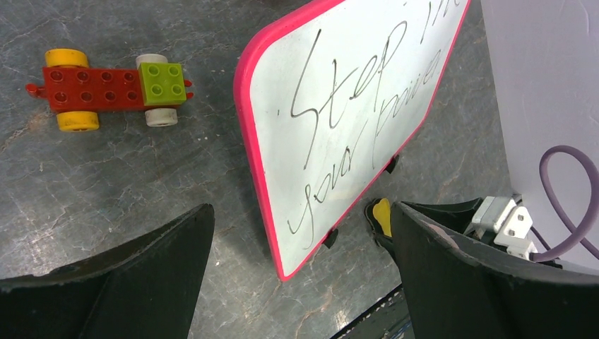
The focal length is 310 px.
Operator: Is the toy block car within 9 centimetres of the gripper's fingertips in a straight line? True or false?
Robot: False
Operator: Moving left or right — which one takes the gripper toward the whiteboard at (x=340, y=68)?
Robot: Right
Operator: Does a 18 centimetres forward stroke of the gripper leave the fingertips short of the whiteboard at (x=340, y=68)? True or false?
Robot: False
